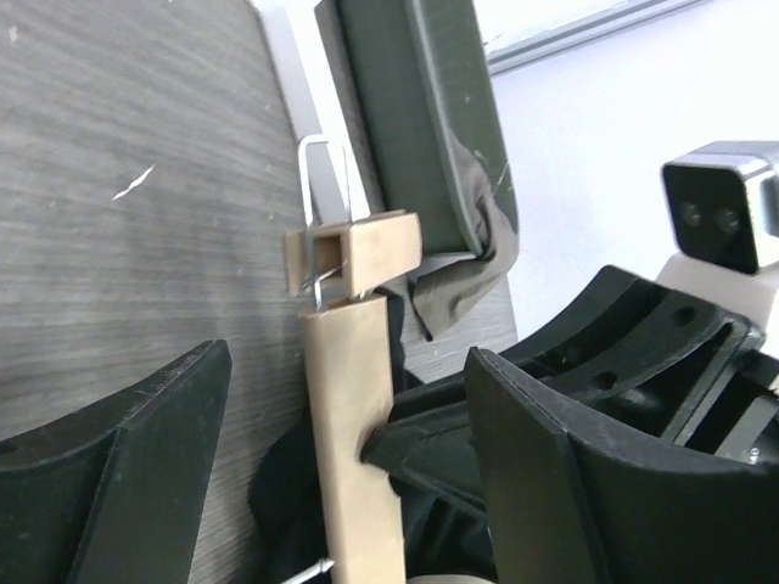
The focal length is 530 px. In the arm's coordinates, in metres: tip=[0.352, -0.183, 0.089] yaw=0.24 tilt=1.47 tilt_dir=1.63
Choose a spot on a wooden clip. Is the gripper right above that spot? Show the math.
Wooden clip: pixel (365, 250)
Where the gripper would land: (153, 397)
Offset right in the image ≈ -0.004 m
Offset up in the image ≈ 0.031 m
Image right, in the arm's axes = (cos(yaw), sin(yaw)) = (cos(0.24), sin(0.24)) = (0.971, 0.238)
Image up, in the arm's axes = (-sin(yaw), cos(yaw)) = (-0.238, 0.971)
Move = offset right × image right + offset up × image up = -0.004 × (0.971, 0.238) + 0.031 × (-0.238, 0.971) = (-0.011, 0.029) m
New position = tip + move = (0.352, -0.183) + (-0.011, 0.029) = (0.341, -0.154) m
Distance to move = √((-0.011)² + 0.029²) = 0.031 m
Lined up (within 0.02 m)? 0.031 ≥ 0.02, so no
